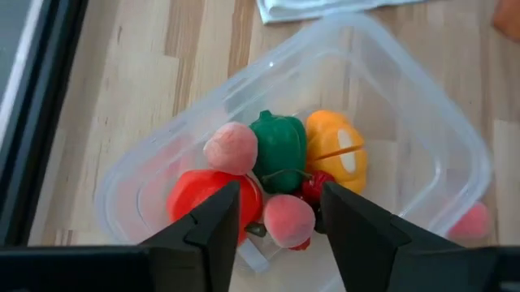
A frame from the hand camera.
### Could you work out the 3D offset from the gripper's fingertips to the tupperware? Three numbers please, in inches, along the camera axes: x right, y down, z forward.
(6.1, -0.6, 4.4)

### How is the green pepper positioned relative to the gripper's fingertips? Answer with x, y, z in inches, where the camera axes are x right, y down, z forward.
(0.0, -0.8, 2.4)

